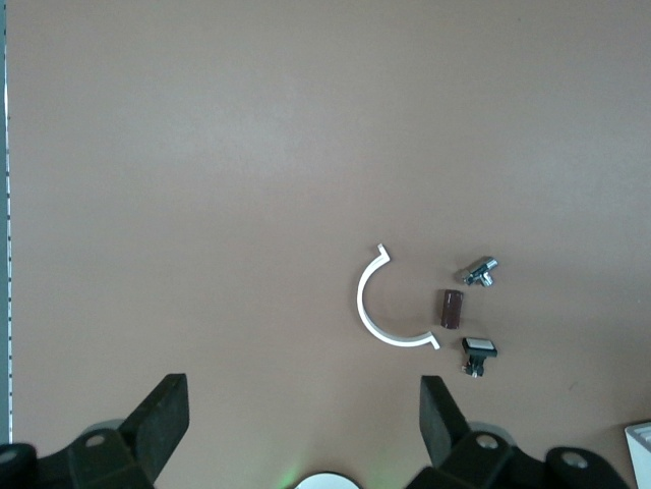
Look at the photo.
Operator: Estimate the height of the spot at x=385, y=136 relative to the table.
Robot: Approx. 0.0 cm.
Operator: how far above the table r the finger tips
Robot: Approx. 51.4 cm.
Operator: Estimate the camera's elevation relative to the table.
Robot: Approx. 66.5 cm.
